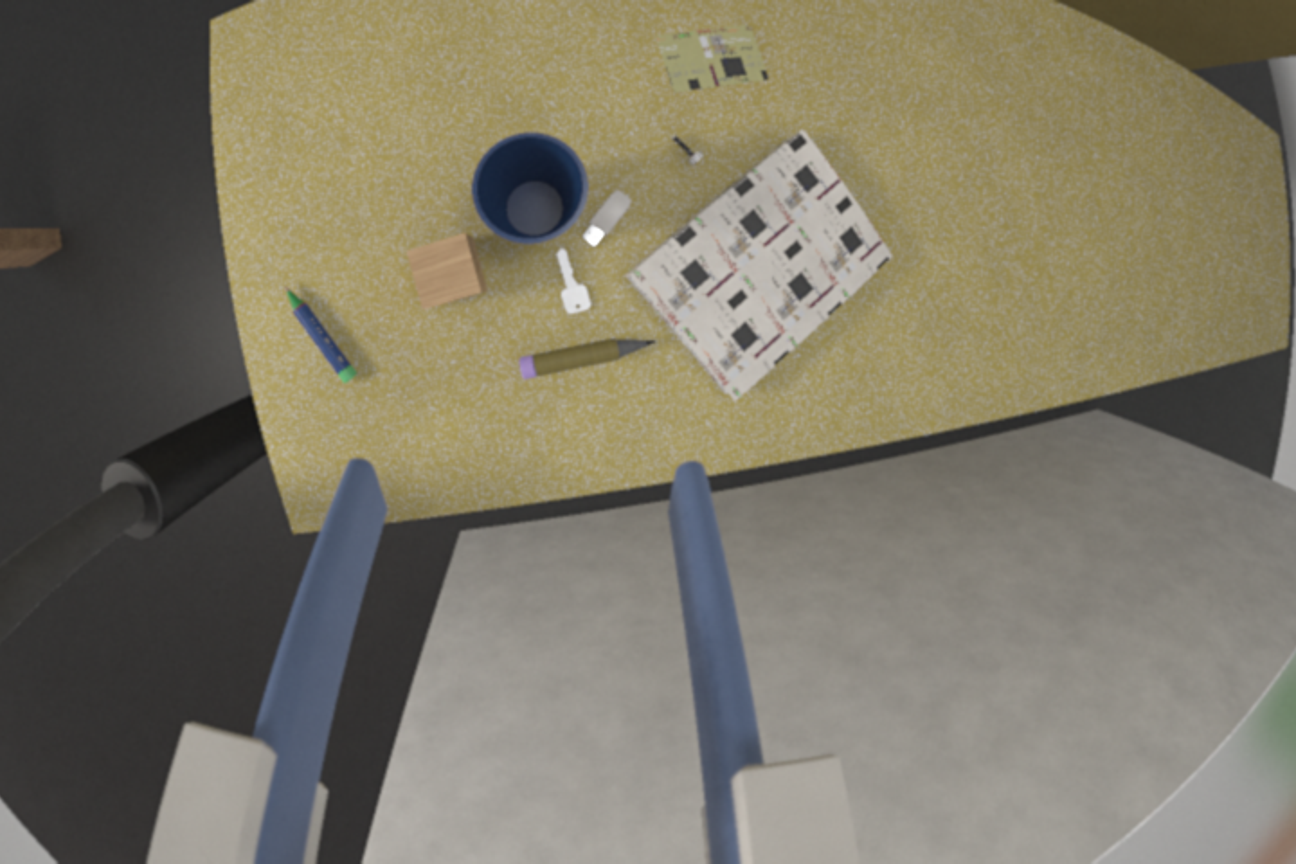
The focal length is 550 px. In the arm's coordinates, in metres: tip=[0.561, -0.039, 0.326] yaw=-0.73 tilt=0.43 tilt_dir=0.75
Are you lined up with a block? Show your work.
Block: at (447, 270)
Going straight down, the gripper lands at: (540, 349)
Gap right in the image: about -0.065 m
Gap up in the image: about 0.062 m
Image right, in the arm's axes = (cos(yaw), sin(yaw)) = (cos(-0.73), sin(-0.73)) = (0.745, -0.667)
Image up, in the arm's axes = (-sin(yaw), cos(yaw)) = (0.667, 0.745)
Move = gap right * image right + gap up * image up = -0.065 * (0.745, -0.667) + 0.062 * (0.667, 0.745) = (-0.007, 0.090) m
Goal = tip + move = (0.561, -0.039) + (-0.007, 0.090) = (0.554, 0.051) m
Length of the move = sqrt((-0.007)^2 + 0.090^2) = 0.090 m
Lined up (within 0.02 m)? 0.090 >= 0.02, so no
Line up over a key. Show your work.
Key: at (573, 288)
Going straight down, the gripper lands at: (540, 349)
Gap right in the image: about 0.025 m
Gap up in the image: about 0.048 m
Image right, in the arm's axes = (cos(yaw), sin(yaw)) = (cos(-0.73), sin(-0.73)) = (0.745, -0.667)
Image up, in the arm's axes = (-sin(yaw), cos(yaw)) = (0.667, 0.745)
Move = gap right * image right + gap up * image up = 0.025 * (0.745, -0.667) + 0.048 * (0.667, 0.745) = (0.051, 0.019) m
Goal = tip + move = (0.561, -0.039) + (0.051, 0.019) = (0.612, -0.020) m
Length of the move = sqrt(0.051^2 + 0.019^2) = 0.054 m
Lined up already (within 0.02 m)? 0.054 >= 0.02, so no
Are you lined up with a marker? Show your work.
Marker: at (578, 357)
Going straight down, the gripper lands at: (540, 349)
Gap right in the image: about 0.029 m
Gap up in the image: about -0.004 m
Image right, in the arm's axes = (cos(yaw), sin(yaw)) = (cos(-0.73), sin(-0.73)) = (0.745, -0.667)
Image up, in the arm's axes = (-sin(yaw), cos(yaw)) = (0.667, 0.745)
Move = gap right * image right + gap up * image up = 0.029 * (0.745, -0.667) + (-0.004) * (0.667, 0.745) = (0.019, -0.022) m
Goal = tip + move = (0.561, -0.039) + (0.019, -0.022) = (0.580, -0.061) m
Length of the move = sqrt(0.019^2 + (-0.022)^2) = 0.029 m
Lined up (within 0.02 m)? 0.029 >= 0.02, so no
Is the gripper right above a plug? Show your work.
Plug: at (607, 216)
Going straight down, the gripper lands at: (540, 349)
Gap right in the image: about 0.051 m
Gap up in the image: about 0.105 m
Image right, in the arm's axes = (cos(yaw), sin(yaw)) = (cos(-0.73), sin(-0.73)) = (0.745, -0.667)
Image up, in the arm's axes = (-sin(yaw), cos(yaw)) = (0.667, 0.745)
Move = gap right * image right + gap up * image up = 0.051 * (0.745, -0.667) + 0.105 * (0.667, 0.745) = (0.108, 0.044) m
Goal = tip + move = (0.561, -0.039) + (0.108, 0.044) = (0.669, 0.005) m
Length of the move = sqrt(0.108^2 + 0.044^2) = 0.117 m
Lined up (within 0.02 m)? 0.117 >= 0.02, so no
